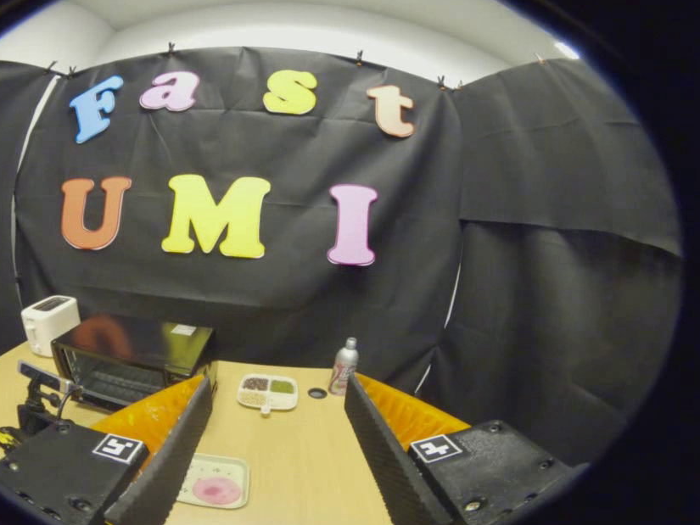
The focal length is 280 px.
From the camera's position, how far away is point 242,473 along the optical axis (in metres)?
0.327

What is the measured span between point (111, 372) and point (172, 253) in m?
0.494

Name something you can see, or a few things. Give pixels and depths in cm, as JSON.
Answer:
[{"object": "can", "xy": [343, 365], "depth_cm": 68.5}, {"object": "tray", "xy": [238, 466], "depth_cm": 34.4}, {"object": "divided dish", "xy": [266, 392], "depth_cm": 61.7}, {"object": "oven", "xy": [129, 363], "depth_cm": 33.9}]

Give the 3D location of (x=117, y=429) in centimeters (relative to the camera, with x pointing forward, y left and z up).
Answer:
(5.5, 8.2, -7.4)

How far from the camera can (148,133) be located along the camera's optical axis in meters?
0.694

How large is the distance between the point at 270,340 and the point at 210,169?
2.338ft

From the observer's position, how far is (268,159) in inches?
34.26

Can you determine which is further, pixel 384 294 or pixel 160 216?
pixel 384 294

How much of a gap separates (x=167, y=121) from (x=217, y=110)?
0.198m

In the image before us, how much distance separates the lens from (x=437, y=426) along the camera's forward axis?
91mm

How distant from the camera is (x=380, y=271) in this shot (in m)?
0.977

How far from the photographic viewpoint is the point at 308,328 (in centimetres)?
90.5

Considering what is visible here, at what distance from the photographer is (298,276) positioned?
2.902 feet

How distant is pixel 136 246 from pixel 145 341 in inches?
19.36

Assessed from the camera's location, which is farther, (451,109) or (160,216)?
(451,109)

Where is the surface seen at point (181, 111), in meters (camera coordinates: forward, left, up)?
(0.735, 0.578, 0.678)

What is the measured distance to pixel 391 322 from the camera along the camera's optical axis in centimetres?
100.0

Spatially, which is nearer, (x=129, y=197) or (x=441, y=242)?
(x=129, y=197)
